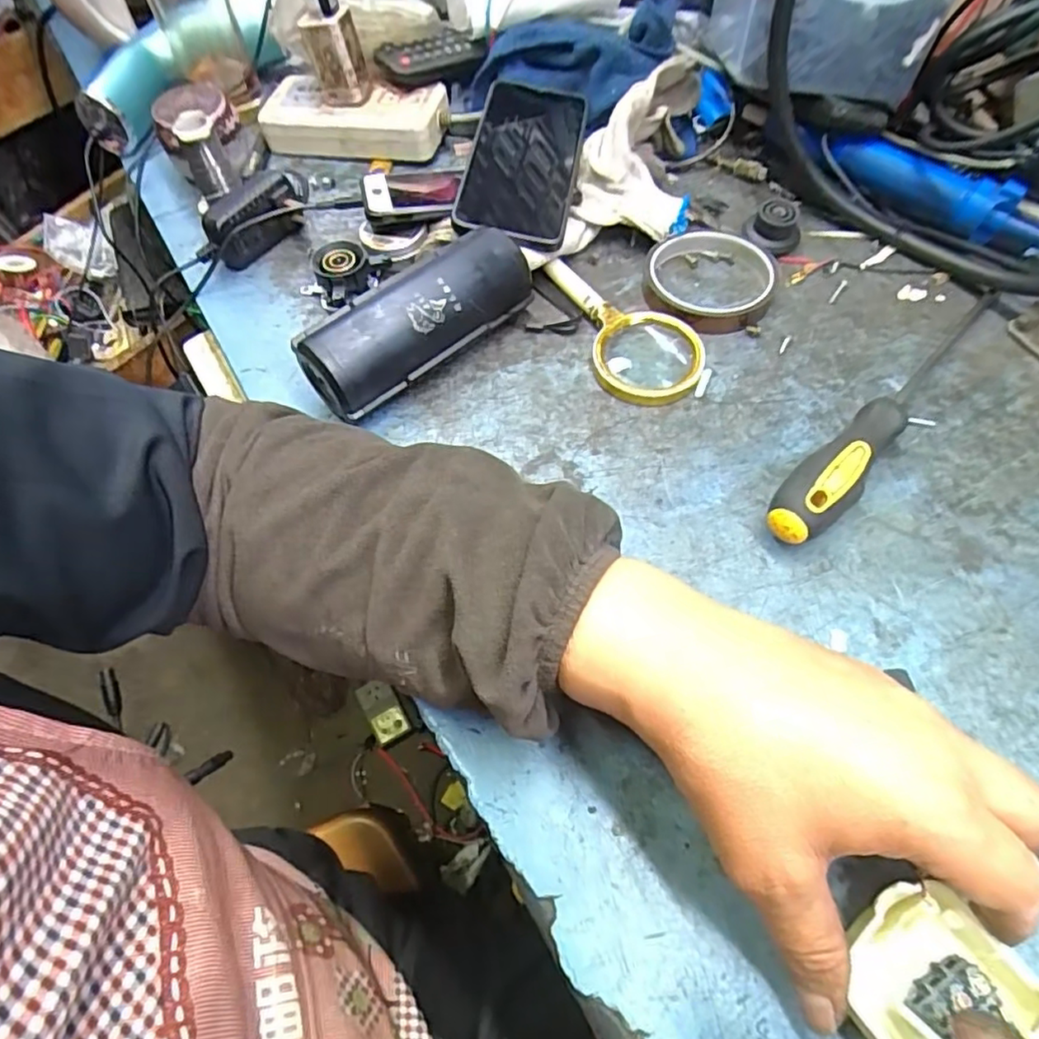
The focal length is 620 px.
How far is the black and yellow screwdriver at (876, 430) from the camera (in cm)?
35.6
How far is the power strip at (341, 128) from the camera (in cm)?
51.3
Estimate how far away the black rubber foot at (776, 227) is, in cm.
44.3
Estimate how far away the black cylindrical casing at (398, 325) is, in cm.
39.2
